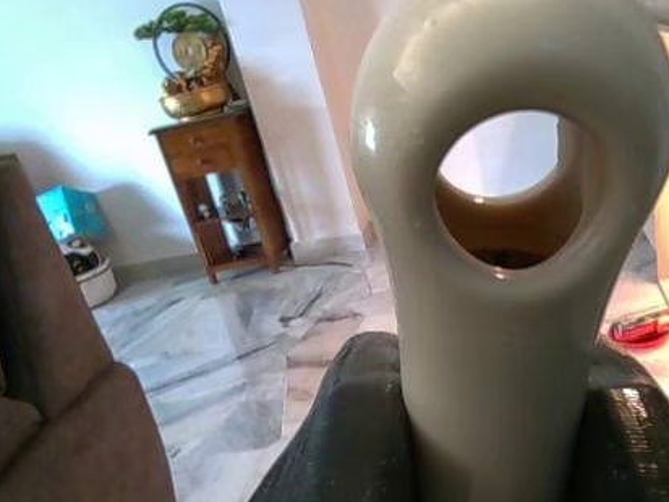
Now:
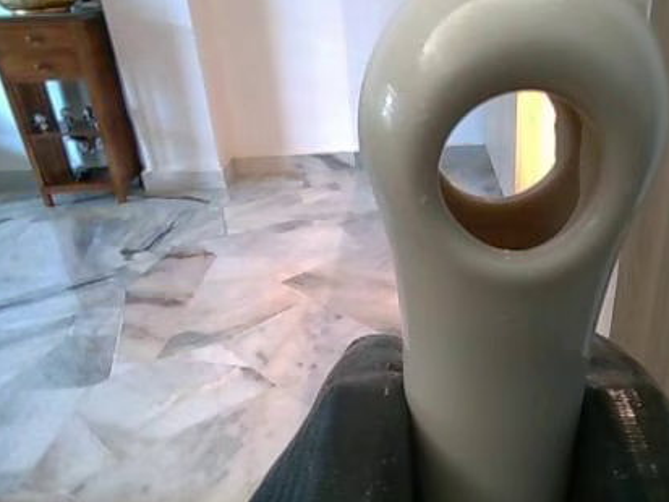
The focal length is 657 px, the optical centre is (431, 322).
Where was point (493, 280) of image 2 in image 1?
moved
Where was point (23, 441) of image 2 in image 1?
out of view
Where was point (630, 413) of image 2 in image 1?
on the gripper
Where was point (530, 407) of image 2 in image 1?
on the gripper
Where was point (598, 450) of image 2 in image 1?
on the gripper
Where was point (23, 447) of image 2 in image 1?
out of view
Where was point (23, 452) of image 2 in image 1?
out of view
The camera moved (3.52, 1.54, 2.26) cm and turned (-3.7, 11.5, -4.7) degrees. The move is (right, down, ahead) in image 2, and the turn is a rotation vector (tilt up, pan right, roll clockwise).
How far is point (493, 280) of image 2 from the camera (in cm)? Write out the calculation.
In image 1: it moved, so can't triangulate
Depth: about 6.0 cm
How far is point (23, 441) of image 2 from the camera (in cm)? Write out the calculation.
In image 1: out of view, so can't triangulate
Depth: about 124.6 cm
